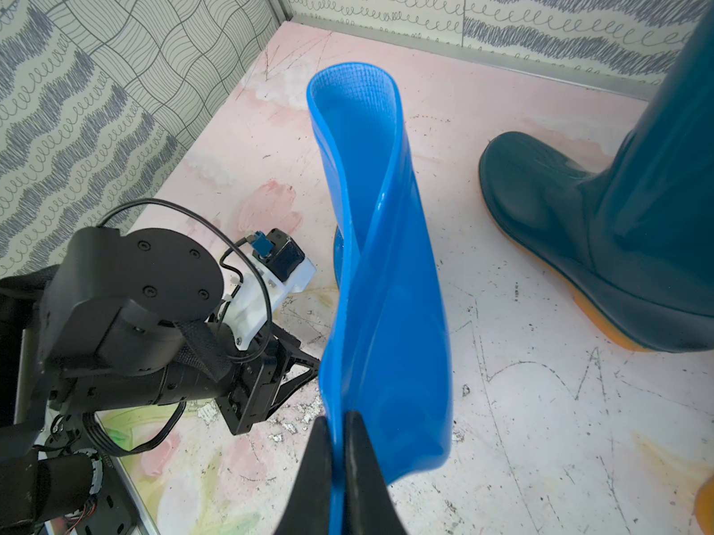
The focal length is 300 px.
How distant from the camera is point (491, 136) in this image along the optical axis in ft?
1.306

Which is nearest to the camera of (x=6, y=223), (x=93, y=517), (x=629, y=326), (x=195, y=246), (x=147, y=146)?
(x=195, y=246)

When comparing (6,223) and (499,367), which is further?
(6,223)

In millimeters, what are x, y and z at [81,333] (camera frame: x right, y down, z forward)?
(-126, 28, 127)

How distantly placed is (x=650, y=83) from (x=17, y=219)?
862 millimetres

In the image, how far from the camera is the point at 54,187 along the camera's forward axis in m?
0.433

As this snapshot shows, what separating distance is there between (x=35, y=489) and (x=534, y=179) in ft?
2.007

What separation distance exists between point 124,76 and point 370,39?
40.3 cm

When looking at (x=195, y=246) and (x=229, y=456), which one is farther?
(x=229, y=456)

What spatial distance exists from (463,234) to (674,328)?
18.4cm

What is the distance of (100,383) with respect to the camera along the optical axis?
161 millimetres

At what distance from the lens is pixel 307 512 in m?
0.057

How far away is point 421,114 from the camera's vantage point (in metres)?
0.436

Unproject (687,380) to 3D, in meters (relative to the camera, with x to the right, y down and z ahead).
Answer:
(0.281, 0.090, 0.283)

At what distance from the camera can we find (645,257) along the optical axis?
21.5cm

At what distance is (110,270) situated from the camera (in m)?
0.134

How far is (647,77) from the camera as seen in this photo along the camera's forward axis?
14.30 inches

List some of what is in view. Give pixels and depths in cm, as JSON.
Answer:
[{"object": "teal boot", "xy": [650, 232], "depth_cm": 20.4}]
